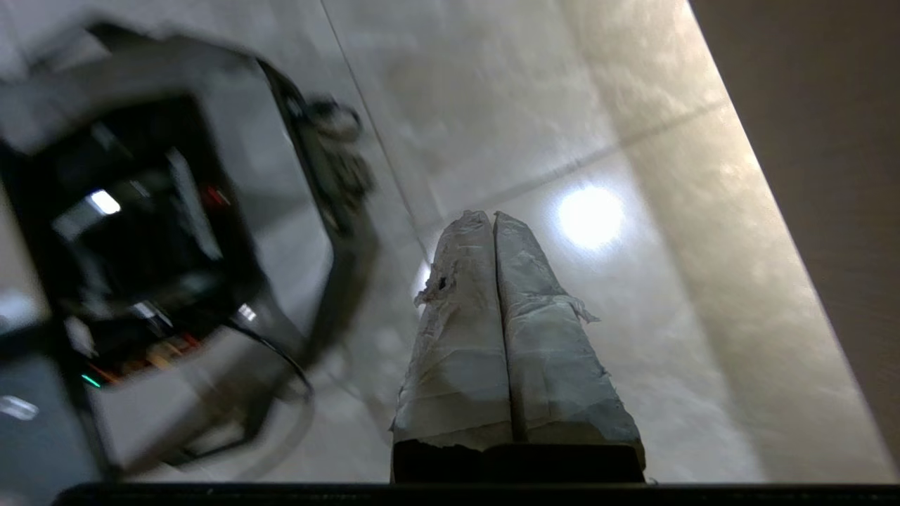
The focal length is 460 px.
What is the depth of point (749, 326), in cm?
63.2
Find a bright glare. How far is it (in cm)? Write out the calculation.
Pixel: (592, 206)
Edges: (560, 225), (622, 209)
Span in pixels = sqrt((622 - 560)^2 + (225 - 209)^2) = 64 px
True span: about 9.1 cm
Depth = focal length * true span / span in pixels = 460 * 9.1 / 64 = 65.4 cm
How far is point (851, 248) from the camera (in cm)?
35.8
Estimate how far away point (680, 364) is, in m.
0.65
